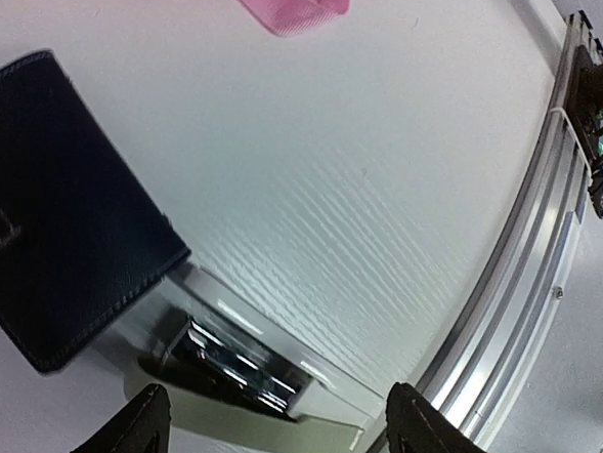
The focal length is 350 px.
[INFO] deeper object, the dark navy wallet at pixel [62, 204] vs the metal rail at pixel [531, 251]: The metal rail.
